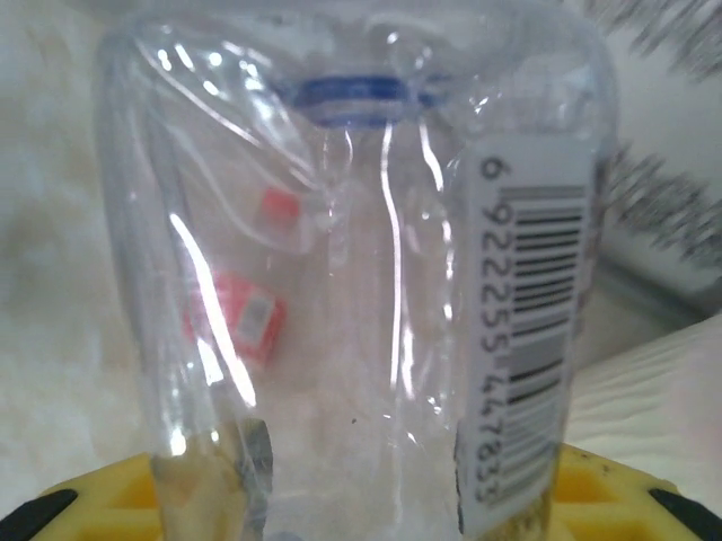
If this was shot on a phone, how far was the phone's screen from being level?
23 degrees
